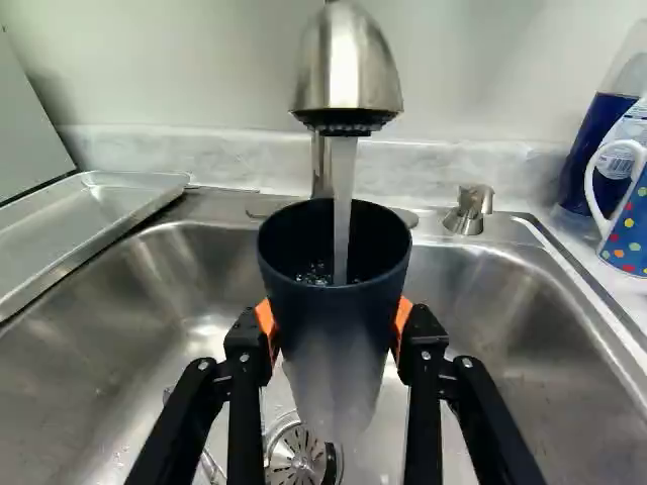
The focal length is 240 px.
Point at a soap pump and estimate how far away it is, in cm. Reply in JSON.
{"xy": [469, 209], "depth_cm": 31.6}
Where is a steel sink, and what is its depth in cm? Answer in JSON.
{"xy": [181, 344], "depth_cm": 39.7}
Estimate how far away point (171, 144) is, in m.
0.424
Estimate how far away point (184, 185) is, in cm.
40.3
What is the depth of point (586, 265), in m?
0.280
